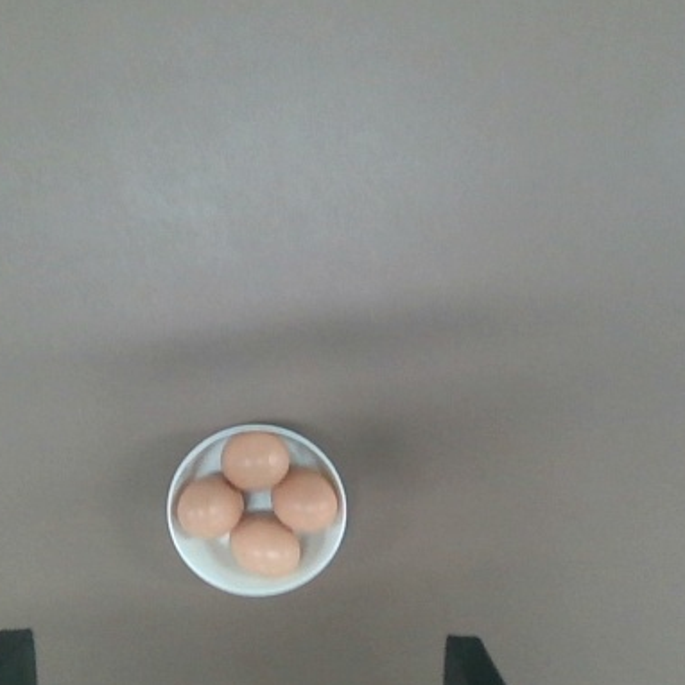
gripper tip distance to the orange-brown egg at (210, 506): 29.7 cm
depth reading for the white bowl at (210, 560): 47.9 cm
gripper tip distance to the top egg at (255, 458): 29.4 cm
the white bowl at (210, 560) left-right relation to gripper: left
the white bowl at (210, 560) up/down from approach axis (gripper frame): down 8.9 cm
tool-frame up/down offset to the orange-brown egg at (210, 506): down 4.6 cm
